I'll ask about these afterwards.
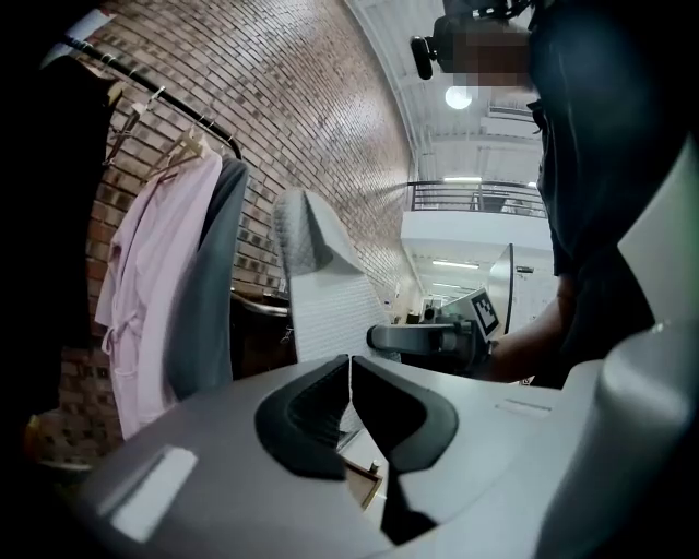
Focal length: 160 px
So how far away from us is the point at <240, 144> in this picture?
56.2 cm.
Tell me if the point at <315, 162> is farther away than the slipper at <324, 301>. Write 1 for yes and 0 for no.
1
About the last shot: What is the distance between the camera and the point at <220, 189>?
24.9 cm.
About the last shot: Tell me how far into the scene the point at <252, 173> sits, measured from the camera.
65.5 cm.
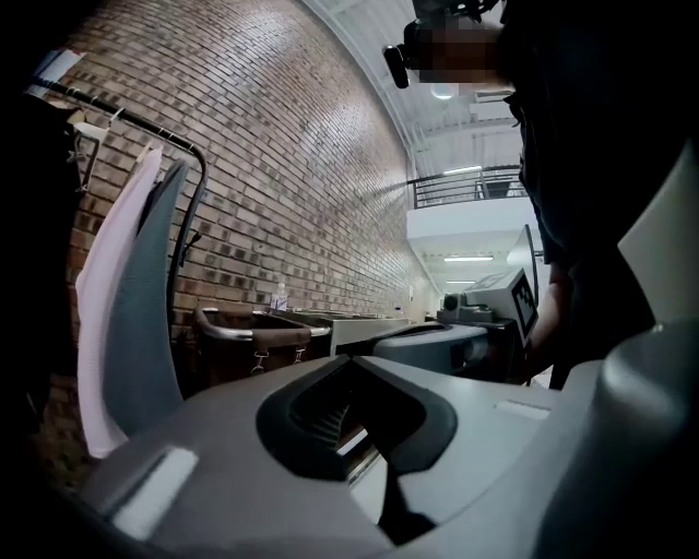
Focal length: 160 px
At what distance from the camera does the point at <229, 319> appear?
58.7 cm.
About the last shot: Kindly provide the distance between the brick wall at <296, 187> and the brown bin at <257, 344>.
94.4 cm.
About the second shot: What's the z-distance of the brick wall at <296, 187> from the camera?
92.0 cm.
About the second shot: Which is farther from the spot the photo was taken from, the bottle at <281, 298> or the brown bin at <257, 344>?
The bottle.
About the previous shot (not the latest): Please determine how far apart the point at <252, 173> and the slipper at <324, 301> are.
85.1 cm.
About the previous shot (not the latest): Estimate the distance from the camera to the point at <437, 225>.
289.2 cm.
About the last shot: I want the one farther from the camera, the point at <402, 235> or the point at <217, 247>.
The point at <402, 235>.
